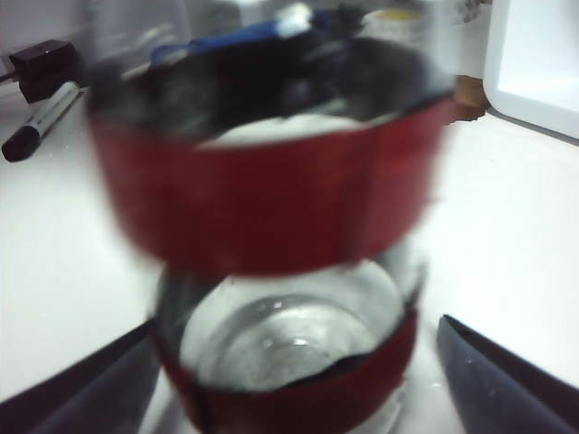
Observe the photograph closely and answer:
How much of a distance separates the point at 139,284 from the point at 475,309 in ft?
0.434

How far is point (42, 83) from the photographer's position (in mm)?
425

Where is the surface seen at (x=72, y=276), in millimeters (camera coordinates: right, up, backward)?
(-98, -27, -191)

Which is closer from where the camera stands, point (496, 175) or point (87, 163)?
point (496, 175)

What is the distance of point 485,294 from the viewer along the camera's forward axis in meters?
0.150

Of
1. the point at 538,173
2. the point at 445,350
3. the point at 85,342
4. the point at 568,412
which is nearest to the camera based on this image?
the point at 568,412

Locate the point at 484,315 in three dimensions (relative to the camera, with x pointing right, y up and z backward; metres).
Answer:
(0.066, -0.033, -0.142)

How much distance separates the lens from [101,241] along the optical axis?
0.688 ft

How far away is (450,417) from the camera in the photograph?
117mm

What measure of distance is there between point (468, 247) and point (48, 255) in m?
0.195

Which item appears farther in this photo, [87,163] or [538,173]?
[87,163]

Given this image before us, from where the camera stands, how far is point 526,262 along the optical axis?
0.521 feet

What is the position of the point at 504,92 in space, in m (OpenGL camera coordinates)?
(0.127, 0.074, -0.247)

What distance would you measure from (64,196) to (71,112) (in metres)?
0.160

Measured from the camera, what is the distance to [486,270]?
0.520ft

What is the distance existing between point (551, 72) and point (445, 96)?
6.8 cm

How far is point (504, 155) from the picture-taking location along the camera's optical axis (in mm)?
222

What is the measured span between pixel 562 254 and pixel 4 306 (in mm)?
231

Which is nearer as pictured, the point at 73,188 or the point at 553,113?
the point at 553,113

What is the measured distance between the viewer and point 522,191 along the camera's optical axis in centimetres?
19.5

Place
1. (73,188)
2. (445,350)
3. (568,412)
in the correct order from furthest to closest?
(73,188) > (445,350) > (568,412)

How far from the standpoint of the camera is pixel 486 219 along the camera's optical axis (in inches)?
7.17

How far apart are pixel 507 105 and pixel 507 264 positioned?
0.131 metres
